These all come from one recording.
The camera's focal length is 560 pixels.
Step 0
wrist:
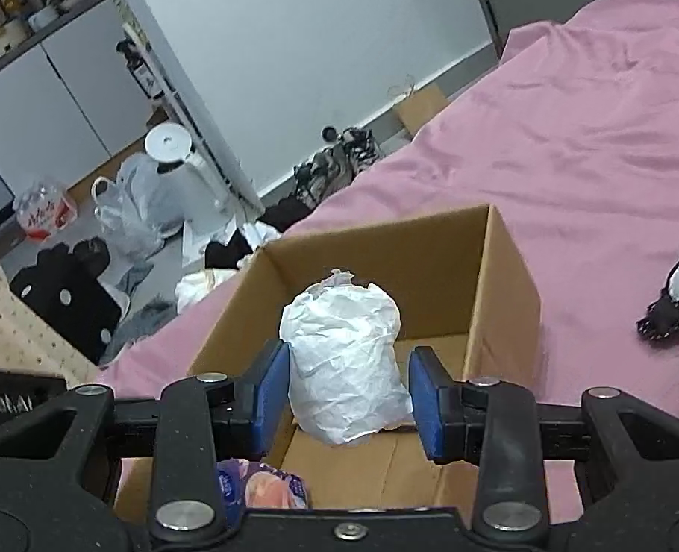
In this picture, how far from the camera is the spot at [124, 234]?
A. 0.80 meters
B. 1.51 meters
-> B
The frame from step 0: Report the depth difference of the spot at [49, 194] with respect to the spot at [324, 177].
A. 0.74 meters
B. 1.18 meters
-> A
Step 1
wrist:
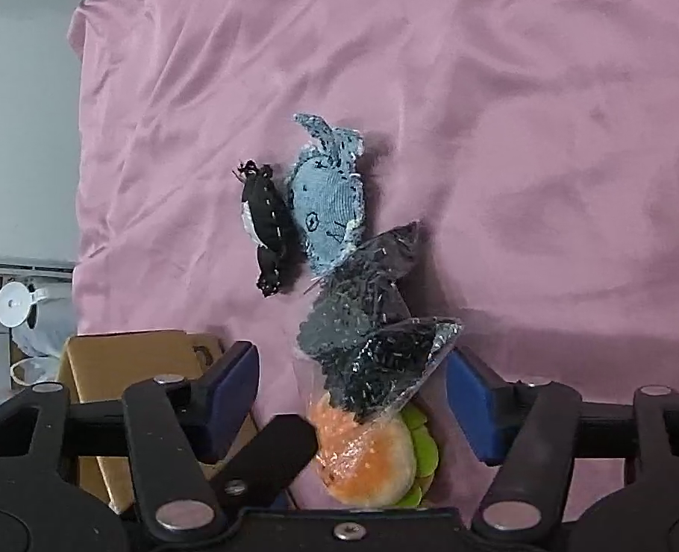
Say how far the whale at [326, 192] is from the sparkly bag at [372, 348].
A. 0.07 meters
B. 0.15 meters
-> A
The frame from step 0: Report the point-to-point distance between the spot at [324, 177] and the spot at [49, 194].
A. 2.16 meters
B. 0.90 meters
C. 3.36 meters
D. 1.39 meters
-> D
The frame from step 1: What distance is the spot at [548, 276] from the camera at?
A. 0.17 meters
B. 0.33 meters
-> A
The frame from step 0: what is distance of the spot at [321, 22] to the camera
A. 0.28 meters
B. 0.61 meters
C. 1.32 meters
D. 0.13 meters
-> C
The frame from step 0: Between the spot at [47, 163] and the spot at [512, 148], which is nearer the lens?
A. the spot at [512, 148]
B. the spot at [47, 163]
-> A
